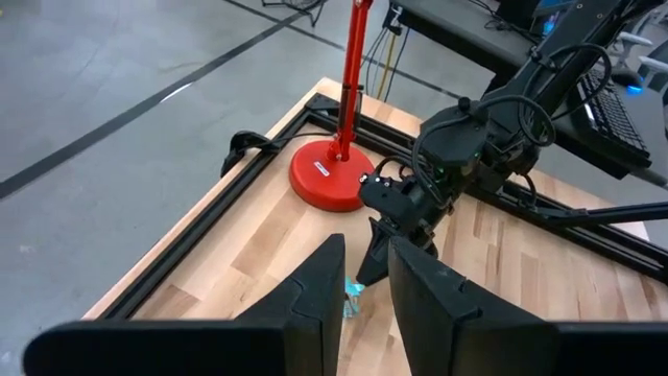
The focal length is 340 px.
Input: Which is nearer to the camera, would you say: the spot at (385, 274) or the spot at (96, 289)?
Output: the spot at (385, 274)
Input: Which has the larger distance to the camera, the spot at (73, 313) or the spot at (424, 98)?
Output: the spot at (424, 98)
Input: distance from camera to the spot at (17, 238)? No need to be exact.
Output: 134 centimeters
